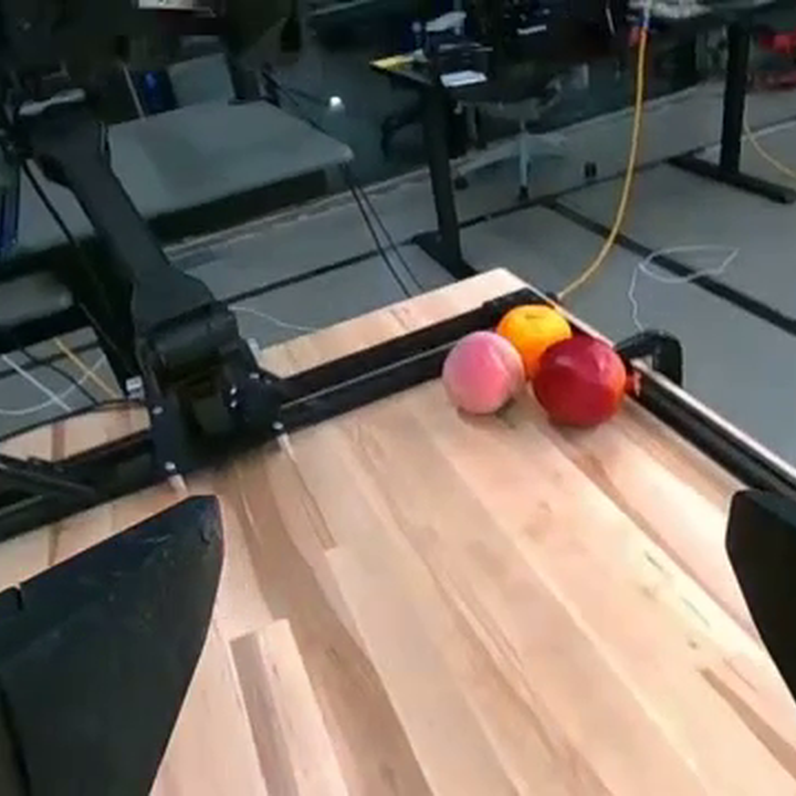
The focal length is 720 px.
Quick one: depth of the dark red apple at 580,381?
622 millimetres
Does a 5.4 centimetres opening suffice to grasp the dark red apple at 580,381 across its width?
no
